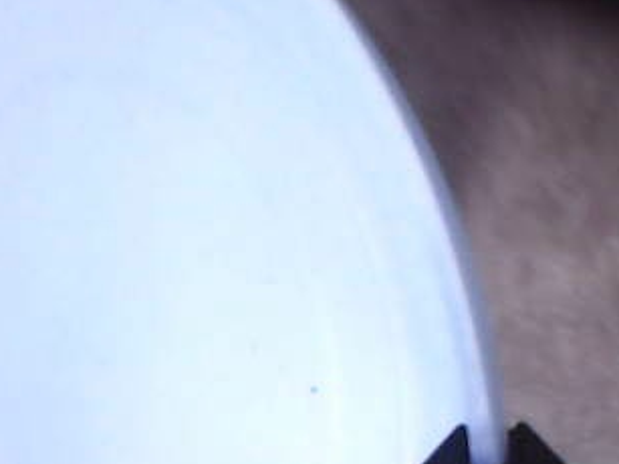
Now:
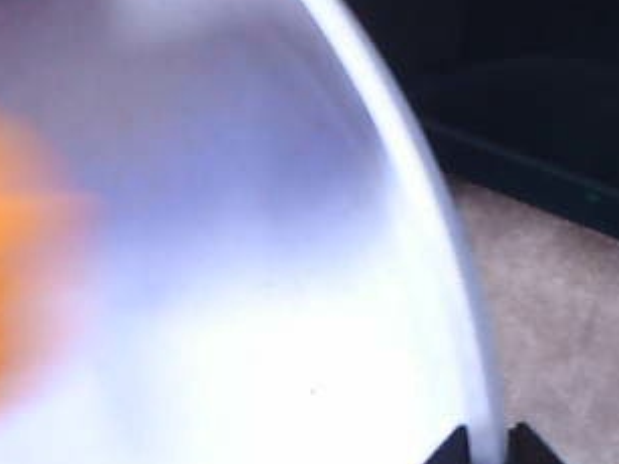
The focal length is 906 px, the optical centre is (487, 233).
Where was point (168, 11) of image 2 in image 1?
out of view
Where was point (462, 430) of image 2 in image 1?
on the gripper
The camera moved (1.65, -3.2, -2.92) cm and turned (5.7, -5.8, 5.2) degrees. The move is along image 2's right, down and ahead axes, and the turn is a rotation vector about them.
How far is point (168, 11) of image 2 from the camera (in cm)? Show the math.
Match in image 1: out of view, so can't triangulate
Estimated depth ≈ 14.6 cm
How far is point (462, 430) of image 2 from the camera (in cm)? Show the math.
Match in image 1: it moves with the camera, so can't triangulate
Estimated depth ≈ 11.8 cm
